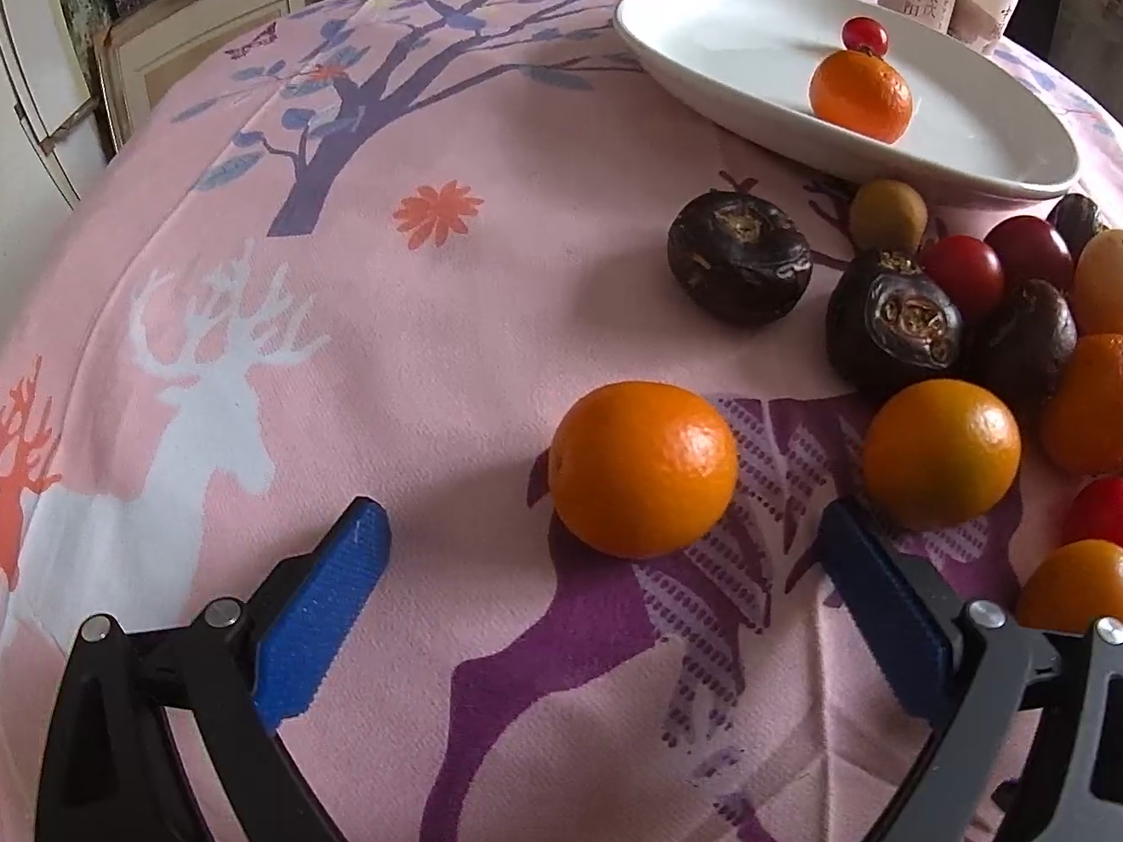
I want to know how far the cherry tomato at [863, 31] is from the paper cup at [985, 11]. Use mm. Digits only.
185
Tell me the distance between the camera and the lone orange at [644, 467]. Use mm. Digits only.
89
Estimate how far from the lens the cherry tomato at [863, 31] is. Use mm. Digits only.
244
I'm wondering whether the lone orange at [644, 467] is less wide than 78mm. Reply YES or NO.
YES.
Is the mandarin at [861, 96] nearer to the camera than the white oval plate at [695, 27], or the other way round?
mandarin
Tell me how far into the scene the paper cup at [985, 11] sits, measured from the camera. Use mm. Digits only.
272
